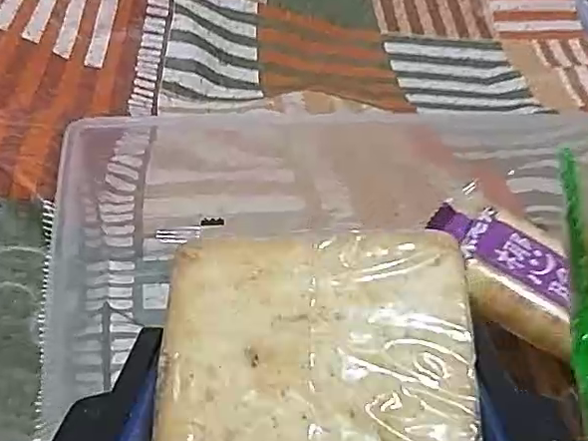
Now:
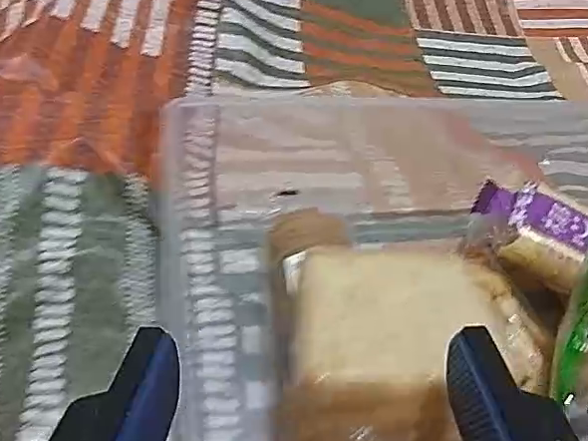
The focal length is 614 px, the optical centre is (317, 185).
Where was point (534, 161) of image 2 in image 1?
[501, 177]
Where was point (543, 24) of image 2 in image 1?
[520, 26]
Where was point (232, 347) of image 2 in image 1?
hidden
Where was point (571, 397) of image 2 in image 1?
out of view
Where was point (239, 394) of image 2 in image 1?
out of view
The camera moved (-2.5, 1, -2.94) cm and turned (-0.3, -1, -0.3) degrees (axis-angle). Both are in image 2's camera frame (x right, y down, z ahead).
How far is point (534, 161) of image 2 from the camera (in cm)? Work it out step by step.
Match in image 1: (501, 177)
Lens distortion: too large to triangulate
Estimated depth ≈ 36.4 cm
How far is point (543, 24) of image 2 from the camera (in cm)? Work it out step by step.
Match in image 1: (520, 26)
Lens distortion: too large to triangulate
Estimated depth ≈ 60.9 cm
